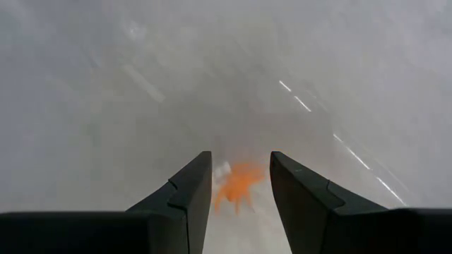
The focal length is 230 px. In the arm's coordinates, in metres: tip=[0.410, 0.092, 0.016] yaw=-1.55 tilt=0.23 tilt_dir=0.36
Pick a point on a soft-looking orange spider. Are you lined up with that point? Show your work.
Soft-looking orange spider: at (245, 176)
Where the gripper would land: (245, 153)
Error right in the image ≈ 0.001 m
Error up in the image ≈ -0.013 m
Image right, in the arm's axes = (cos(yaw), sin(yaw)) = (cos(-1.55), sin(-1.55)) = (0.021, -1.000)
Image up, in the arm's axes = (-sin(yaw), cos(yaw)) = (1.000, 0.021)
Move = error right × image right + error up × image up = 0.001 × (0.021, -1.000) + (-0.013) × (1.000, 0.021) = (-0.013, -0.001) m
Goal = tip + move = (0.410, 0.092) + (-0.013, -0.001) = (0.397, 0.091) m
Length of the move = √((-0.013)² + (-0.001)²) = 0.013 m
Lined up (within 0.02 m)? 0.013 < 0.02, so yes
